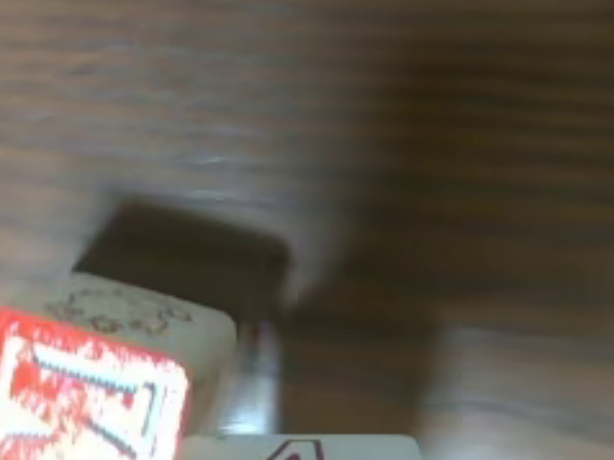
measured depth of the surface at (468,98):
5.1 inches
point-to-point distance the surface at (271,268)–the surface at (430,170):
1.2 inches
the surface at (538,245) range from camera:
5.1 inches
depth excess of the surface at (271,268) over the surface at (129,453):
1.0 inches
